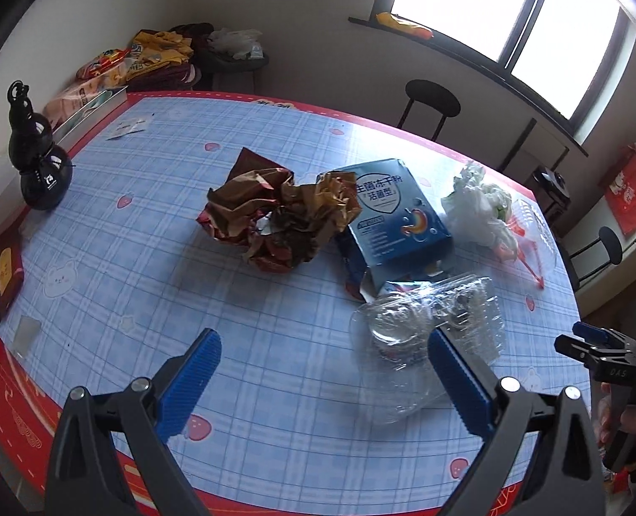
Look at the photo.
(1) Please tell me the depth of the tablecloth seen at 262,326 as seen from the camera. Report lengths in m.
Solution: 0.229
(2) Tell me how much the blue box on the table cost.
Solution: I can't tell what the blue box cost from the photo.
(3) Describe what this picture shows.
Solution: A robot gripper with two fingers reaches over a table with a checked cloth, on which lie a crumpled brown wrapper, a blue box, clear plastic packaging and a white plastic bag, with black stools and a window behind.
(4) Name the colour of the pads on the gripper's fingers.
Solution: The pads on the gripper's fingers are blue.
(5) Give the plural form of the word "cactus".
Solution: Cacti or cactuses
